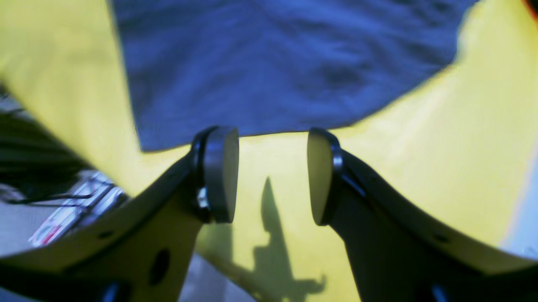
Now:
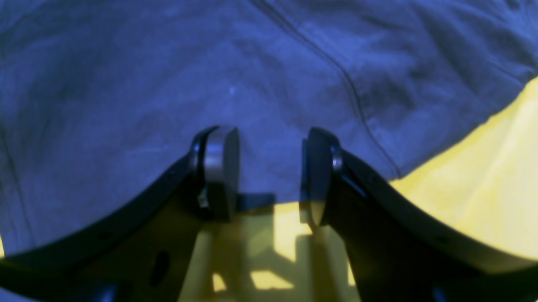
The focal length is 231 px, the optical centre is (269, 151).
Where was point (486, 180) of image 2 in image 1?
[407, 135]
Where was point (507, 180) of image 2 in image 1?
[420, 137]
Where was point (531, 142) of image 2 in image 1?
[436, 116]
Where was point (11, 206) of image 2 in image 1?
[149, 123]
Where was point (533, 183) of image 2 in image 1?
[436, 141]
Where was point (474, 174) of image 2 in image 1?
[400, 131]
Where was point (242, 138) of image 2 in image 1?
[271, 97]
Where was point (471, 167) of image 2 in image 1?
[399, 127]
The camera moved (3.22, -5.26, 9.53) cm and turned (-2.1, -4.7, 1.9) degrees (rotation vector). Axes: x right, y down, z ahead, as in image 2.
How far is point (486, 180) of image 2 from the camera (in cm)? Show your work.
Match in image 1: (407, 135)
Lens distortion: small
Without the rotation = (407, 135) rotated by (2.1, 4.7, -1.9) degrees = (434, 120)
Parallax in y = 120 − 180 = -60 px
Pixels from centre = 120 − 151 = -31 px
Depth = (focal length × move down − pixels from centre × move ahead) ÷ parallax = (231 × (-5.26) − (-31) × 9.53) ÷ (-60) = (-1215.06 − (-295.43)) ÷ (-60) = -919.63 ÷ (-60) = 15.3 cm
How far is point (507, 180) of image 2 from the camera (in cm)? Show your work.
Match in image 1: (420, 137)
Lens distortion: small
Without the rotation = (420, 137) rotated by (2.1, 4.7, -1.9) degrees = (448, 122)
Parallax in x = 448 − 507 = -59 px
Pixels from centre = 448 − 269 = 179 px
Depth = (focal length × move right − pixels from centre × move ahead) ÷ parallax = (231 × 3.22 − 179 × 9.53) ÷ (-59) = (743.82 − 1705.87) ÷ (-59) = -962.05 ÷ (-59) = 16.3 cm
